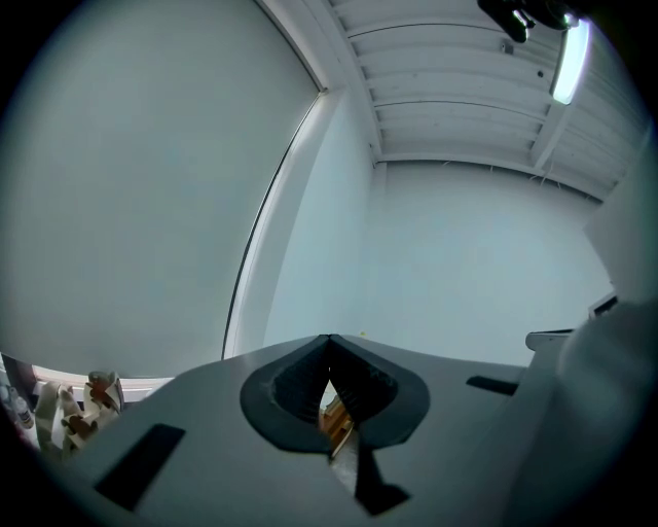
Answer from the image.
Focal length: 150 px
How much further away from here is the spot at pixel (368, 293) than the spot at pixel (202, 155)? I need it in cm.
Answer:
102 centimetres
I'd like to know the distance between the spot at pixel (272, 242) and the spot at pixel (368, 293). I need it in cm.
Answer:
108 centimetres
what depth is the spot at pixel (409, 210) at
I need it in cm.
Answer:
146 centimetres
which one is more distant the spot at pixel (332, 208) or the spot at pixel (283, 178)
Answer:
The spot at pixel (332, 208)
